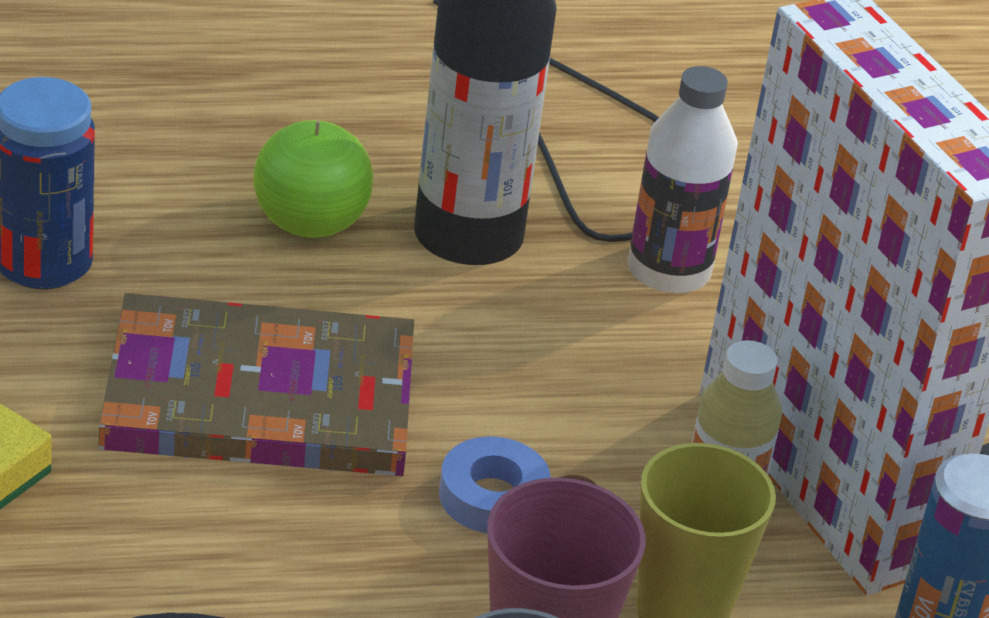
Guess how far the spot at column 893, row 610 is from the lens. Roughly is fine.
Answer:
1.6 metres.
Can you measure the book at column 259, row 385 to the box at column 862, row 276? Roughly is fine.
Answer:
0.4 metres.
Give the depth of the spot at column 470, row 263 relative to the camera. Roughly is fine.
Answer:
1.8 metres.
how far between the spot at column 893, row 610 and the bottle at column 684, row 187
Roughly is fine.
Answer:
0.3 metres.
